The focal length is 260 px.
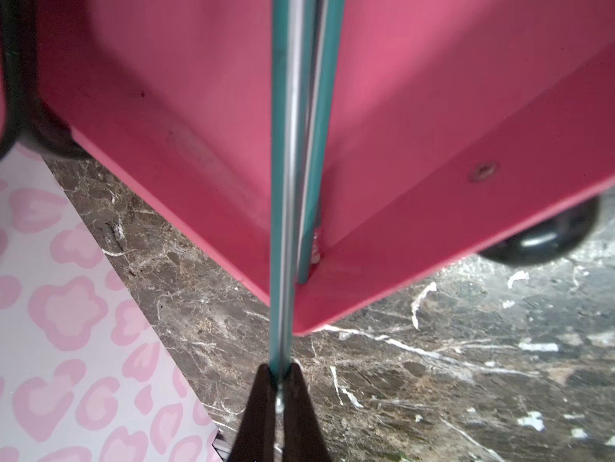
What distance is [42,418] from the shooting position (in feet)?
0.898

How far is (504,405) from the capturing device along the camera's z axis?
0.212 m

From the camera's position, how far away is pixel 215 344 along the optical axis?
0.322 meters

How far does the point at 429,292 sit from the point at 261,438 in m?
0.160

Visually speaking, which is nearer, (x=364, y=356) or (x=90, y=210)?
(x=364, y=356)

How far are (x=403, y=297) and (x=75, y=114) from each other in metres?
0.209

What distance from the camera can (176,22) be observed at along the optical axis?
9.0 centimetres

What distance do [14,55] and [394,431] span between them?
35.4 centimetres

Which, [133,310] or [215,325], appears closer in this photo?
[215,325]

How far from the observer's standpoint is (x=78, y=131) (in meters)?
0.085

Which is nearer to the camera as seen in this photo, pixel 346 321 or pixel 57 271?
pixel 346 321

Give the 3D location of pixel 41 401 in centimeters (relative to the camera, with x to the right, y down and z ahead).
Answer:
(-31.9, 19.2, 27.5)

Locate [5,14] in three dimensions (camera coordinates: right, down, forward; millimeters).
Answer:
(-70, -47, 52)

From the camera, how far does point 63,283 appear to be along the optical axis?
305 millimetres

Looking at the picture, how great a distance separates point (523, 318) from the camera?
0.177m

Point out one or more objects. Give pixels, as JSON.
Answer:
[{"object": "open pink drawer", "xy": [437, 120]}, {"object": "teal pencil", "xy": [283, 200]}]

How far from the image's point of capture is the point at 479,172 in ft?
0.262

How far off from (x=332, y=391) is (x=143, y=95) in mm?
292
